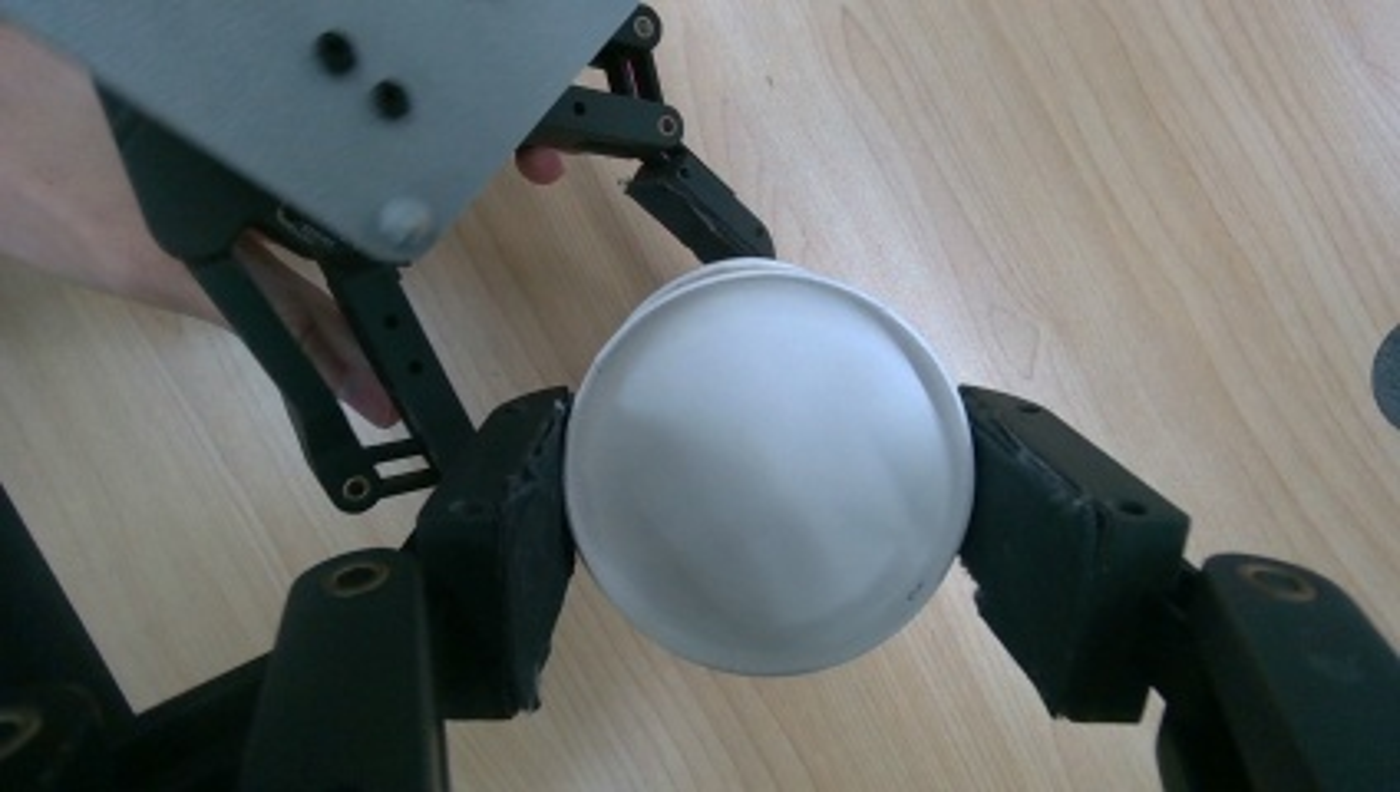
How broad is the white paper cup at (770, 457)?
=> Around 5.0 cm across.
